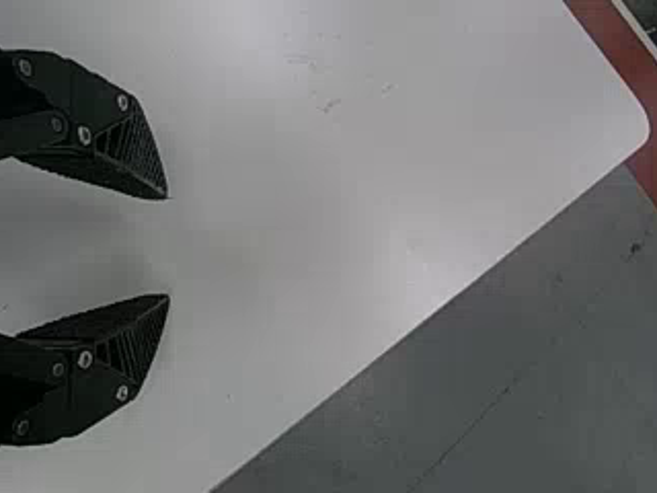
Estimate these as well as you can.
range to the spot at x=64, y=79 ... 140 mm
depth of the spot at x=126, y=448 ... 176 mm
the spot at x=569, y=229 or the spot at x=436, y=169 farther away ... the spot at x=569, y=229
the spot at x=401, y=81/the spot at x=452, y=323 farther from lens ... the spot at x=452, y=323
